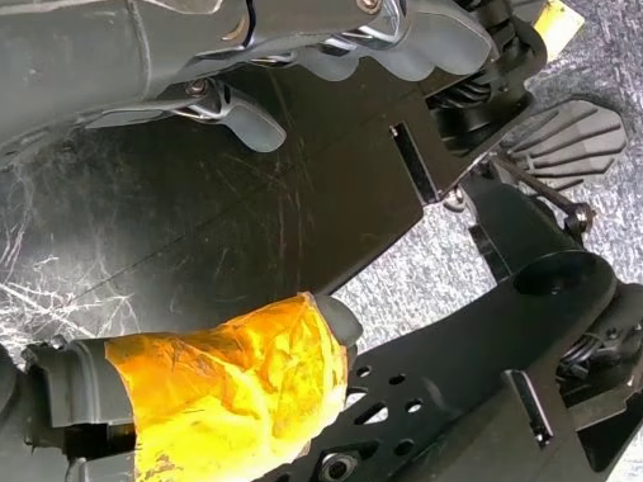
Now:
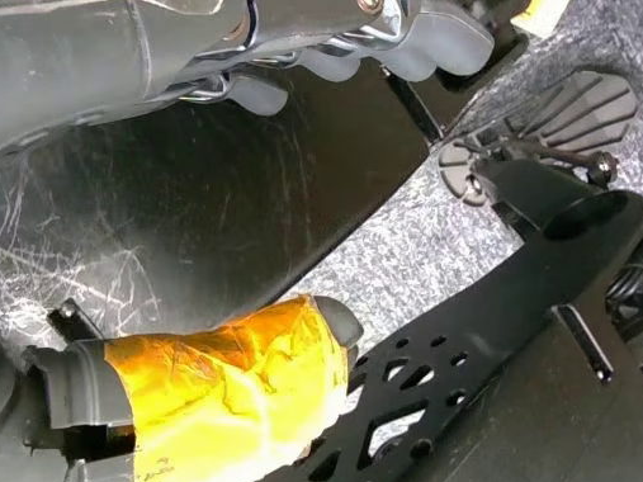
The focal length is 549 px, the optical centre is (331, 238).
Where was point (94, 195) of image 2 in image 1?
[95, 241]
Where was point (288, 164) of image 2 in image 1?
[288, 222]
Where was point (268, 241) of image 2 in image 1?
[258, 296]
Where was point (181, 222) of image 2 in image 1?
[178, 273]
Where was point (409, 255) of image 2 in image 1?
hidden
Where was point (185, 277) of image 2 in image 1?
[175, 325]
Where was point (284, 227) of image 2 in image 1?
[276, 284]
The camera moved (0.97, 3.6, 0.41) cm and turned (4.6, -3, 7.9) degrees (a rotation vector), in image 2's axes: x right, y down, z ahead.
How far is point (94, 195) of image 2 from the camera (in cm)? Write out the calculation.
In image 1: (95, 241)
Lens distortion: small
Corrected for the turn = (95, 241) rotated by (-4.6, 3, -7.9) degrees = (133, 315)
Parallax in y = 315 - 195 = 120 px
Pixels from centre = 315 - 238 = 77 px
Depth = (focal length · move down - pixels from centre · move ahead) / parallax = (549 · 3.6 - 77 · 0.41) / 120 = (1976.4 - 31.57) / 120 = 1944.83 / 120 = 16.2 cm
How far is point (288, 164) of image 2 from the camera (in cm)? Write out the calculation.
In image 1: (288, 222)
Lens distortion: small
Corrected for the turn = (288, 222) rotated by (-4.6, 3, -7.9) degrees = (318, 270)
Parallax in y = 270 - 164 = 106 px
Pixels from centre = 270 - 238 = 32 px
Depth = (focal length · move down - pixels from centre · move ahead) / parallax = (549 · 3.6 - 32 · 0.41) / 106 = (1976.4 - 13.12) / 106 = 1963.28 / 106 = 18.5 cm
